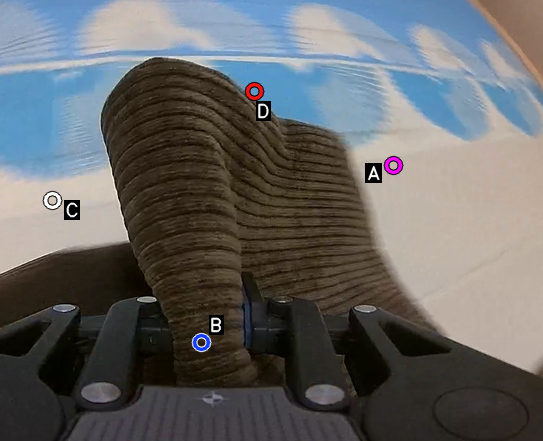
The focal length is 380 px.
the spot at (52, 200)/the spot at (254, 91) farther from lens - The spot at (254, 91)
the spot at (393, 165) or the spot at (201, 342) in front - The spot at (201, 342)
